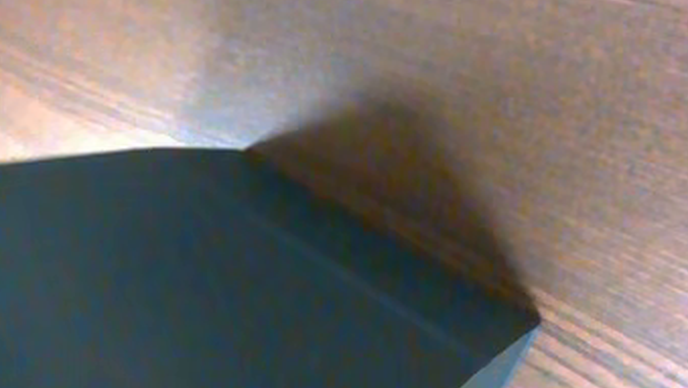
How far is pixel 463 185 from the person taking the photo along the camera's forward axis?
1.129 ft

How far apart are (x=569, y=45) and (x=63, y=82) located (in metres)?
0.372

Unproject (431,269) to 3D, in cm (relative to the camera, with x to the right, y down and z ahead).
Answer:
(4.3, 3.9, 35.1)

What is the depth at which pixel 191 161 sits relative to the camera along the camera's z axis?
35.8cm

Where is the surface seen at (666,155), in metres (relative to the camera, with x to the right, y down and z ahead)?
(0.132, -0.016, 0.301)

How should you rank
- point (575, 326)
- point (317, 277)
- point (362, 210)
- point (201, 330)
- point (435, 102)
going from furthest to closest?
point (362, 210), point (435, 102), point (575, 326), point (317, 277), point (201, 330)

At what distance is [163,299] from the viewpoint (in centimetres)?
21.8

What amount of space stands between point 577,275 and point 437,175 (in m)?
0.080

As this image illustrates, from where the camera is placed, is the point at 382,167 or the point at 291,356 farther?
the point at 382,167

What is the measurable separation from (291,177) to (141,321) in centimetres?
20.4

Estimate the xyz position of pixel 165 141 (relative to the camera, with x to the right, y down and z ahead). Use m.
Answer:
(-0.125, -0.037, 0.447)

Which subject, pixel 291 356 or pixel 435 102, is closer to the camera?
pixel 291 356

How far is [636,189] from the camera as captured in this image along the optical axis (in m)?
0.307

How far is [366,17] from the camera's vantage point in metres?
0.363

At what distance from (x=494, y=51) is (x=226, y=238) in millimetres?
157

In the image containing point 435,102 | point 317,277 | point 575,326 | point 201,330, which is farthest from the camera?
point 435,102

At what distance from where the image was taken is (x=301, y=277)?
0.900 ft

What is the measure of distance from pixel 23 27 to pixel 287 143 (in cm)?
28.9

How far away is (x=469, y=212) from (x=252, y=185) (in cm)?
11.3

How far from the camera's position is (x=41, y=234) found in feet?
0.741

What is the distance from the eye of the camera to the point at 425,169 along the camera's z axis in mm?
354

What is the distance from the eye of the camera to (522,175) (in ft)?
1.082

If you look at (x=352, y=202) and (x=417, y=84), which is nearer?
(x=417, y=84)
